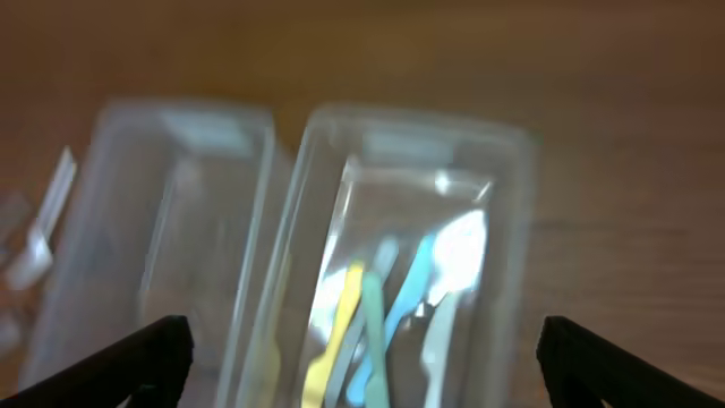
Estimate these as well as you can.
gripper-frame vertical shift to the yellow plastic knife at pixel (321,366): 0.219 m down.
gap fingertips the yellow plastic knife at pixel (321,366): 0.288 m.
